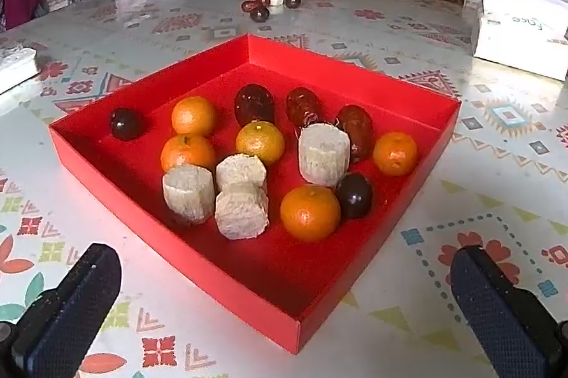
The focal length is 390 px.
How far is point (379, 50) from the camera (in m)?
0.470
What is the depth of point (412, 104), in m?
0.323
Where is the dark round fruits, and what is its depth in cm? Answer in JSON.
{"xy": [355, 195], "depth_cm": 22.2}
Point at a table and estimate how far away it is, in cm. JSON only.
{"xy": [511, 149], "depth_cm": 30.4}
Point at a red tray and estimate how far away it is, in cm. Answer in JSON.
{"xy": [288, 276], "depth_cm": 20.0}
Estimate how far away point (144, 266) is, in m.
0.203
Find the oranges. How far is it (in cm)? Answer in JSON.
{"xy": [311, 212], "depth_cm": 20.8}
